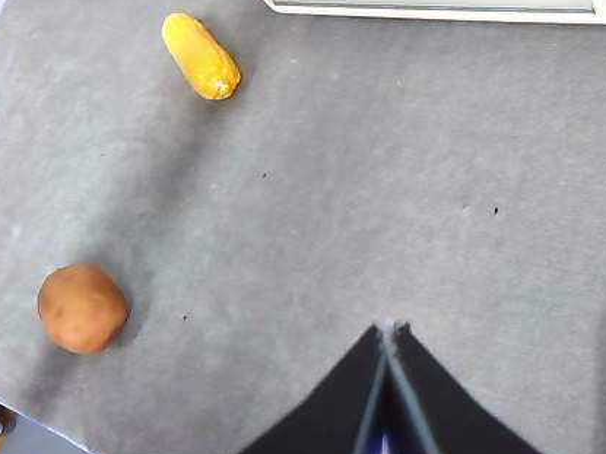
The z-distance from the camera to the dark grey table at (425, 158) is 50.6 cm.
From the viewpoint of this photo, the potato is 54.0 cm away.
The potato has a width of 8.0 cm.
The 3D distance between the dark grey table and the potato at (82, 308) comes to 30.6 cm.
